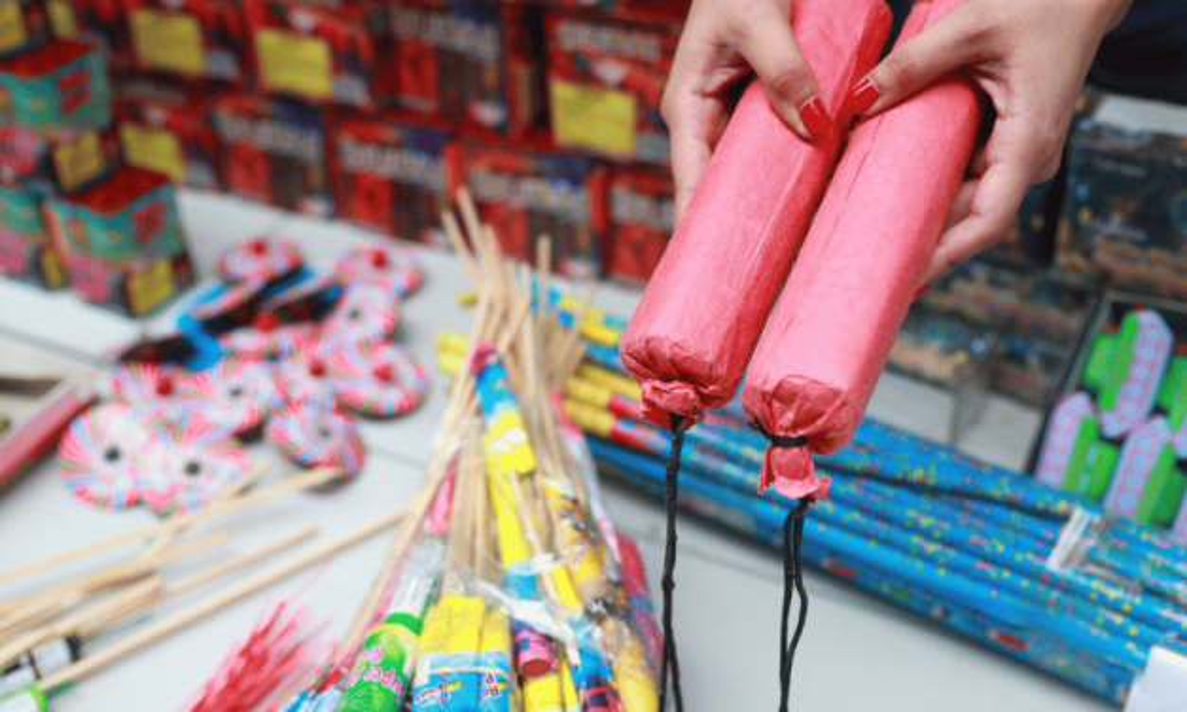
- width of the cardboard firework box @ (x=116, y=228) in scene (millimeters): 91
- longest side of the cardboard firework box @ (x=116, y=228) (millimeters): 135
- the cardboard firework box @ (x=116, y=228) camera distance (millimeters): 1104
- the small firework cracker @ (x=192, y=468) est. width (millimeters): 67
